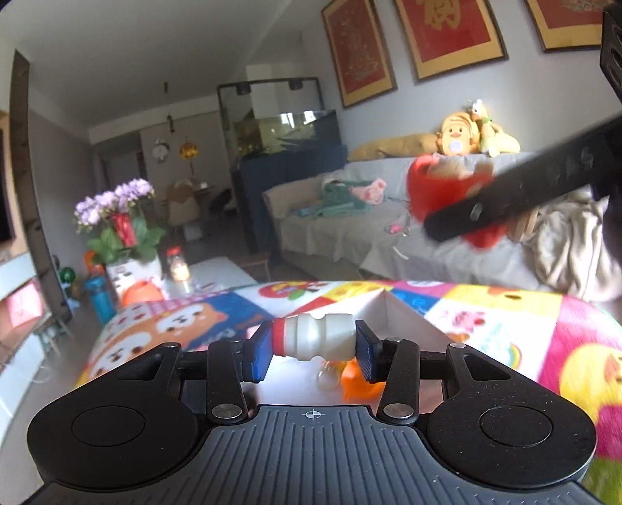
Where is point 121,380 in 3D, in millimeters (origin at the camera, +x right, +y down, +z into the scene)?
(-54, 35, 64)

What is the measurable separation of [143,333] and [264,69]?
3881 mm

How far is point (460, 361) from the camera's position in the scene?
3.17 inches

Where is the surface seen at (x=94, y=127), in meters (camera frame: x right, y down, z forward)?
(-4.123, -2.462, 3.953)

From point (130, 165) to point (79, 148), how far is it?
1497 mm

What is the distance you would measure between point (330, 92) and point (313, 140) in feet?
1.67

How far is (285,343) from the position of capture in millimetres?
133

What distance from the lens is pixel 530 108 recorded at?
3.201 ft

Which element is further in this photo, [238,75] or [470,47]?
[238,75]

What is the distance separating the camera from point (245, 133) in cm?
233.9

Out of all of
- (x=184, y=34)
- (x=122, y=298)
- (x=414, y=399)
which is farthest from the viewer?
(x=184, y=34)

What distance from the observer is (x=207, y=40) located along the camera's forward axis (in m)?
2.68

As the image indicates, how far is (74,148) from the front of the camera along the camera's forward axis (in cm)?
319.9

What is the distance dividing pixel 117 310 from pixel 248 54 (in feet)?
11.89

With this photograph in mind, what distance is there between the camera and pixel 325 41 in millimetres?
2166

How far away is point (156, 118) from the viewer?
4.49 metres

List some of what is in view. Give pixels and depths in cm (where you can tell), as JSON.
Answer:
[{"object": "orange toy", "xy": [360, 383]}, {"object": "pink box", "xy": [404, 317], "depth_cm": 34.2}, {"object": "colourful cartoon cloth", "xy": [505, 323], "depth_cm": 33.2}, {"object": "red cap", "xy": [278, 336], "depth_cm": 13.5}, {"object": "doll", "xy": [447, 183]}]

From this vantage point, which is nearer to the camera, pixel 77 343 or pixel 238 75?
pixel 77 343
